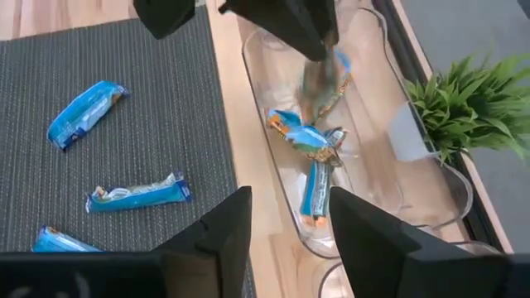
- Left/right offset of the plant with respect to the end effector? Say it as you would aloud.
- right: nineteen centimetres
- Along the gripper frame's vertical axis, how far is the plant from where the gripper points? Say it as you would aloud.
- up: one centimetre
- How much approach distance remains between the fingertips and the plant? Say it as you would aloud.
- sixteen centimetres
